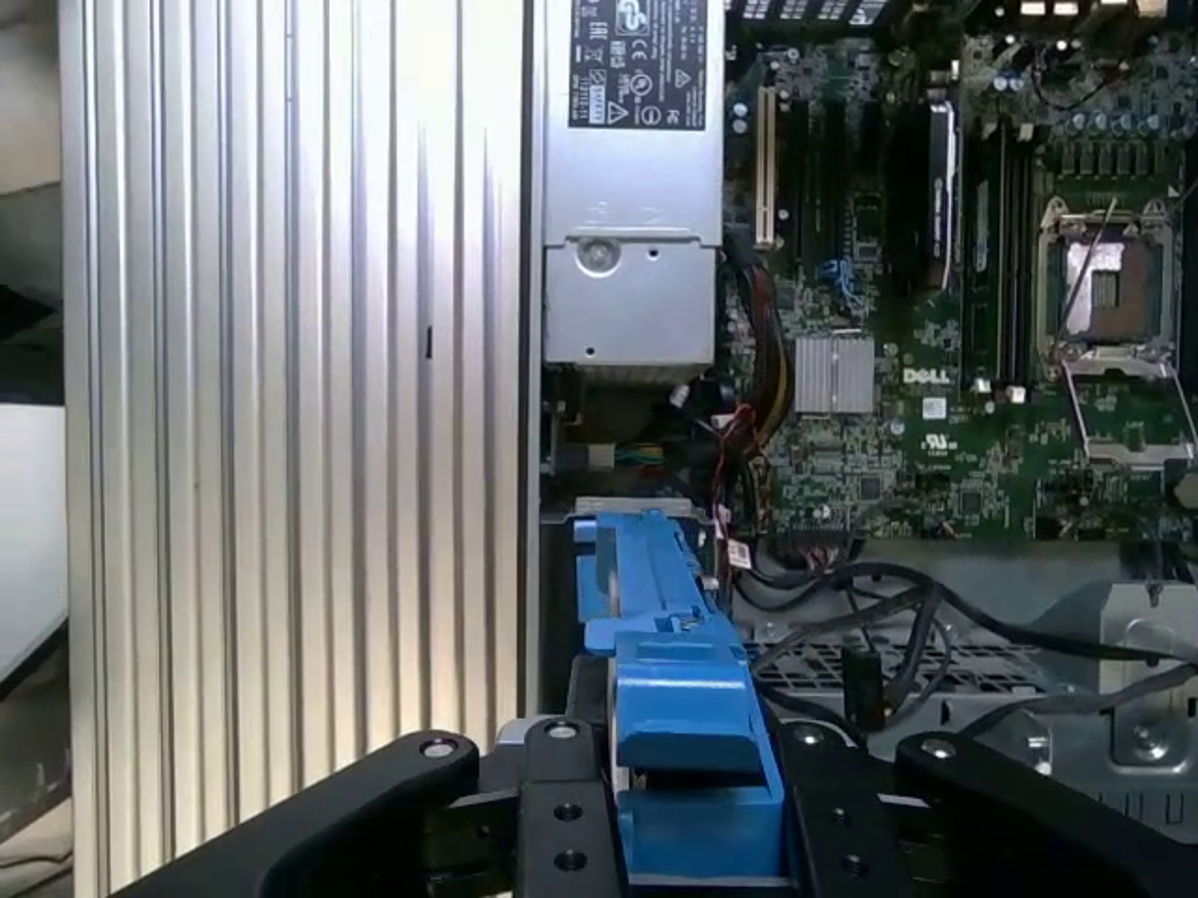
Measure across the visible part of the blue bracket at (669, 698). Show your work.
Real size ≈ 2.1 cm
Opposite edges: (612, 709), (750, 683)
Size in pixels = sqrt((750 - 612)^2 + (709 - 683)^2) = 140 px
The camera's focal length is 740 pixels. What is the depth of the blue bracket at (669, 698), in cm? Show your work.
Distance = focal length * real size / size in pixels = 740 * 2.1 / 140 = 11.1 cm
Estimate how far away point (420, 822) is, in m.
0.098
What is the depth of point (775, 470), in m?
0.432
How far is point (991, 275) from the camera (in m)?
0.422
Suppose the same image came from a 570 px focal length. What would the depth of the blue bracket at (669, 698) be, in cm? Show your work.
Distance = focal length * real size / size in pixels = 570 * 2.1 / 140 = 8.6 cm
